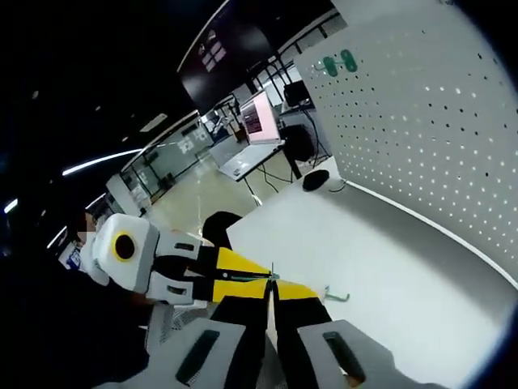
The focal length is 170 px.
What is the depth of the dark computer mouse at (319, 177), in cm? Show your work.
True size: about 9.8 cm
Edge pixels: (302, 186), (329, 173)
Size in the image = sqrt((329 - 302)^2 + (186 - 173)^2) = 30 px
Depth = focal length * true size / size in the image = 170 * 9.8 / 30 = 55.5 cm
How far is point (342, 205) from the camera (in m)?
0.410
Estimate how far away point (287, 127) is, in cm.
247.5
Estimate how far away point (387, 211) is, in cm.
31.8
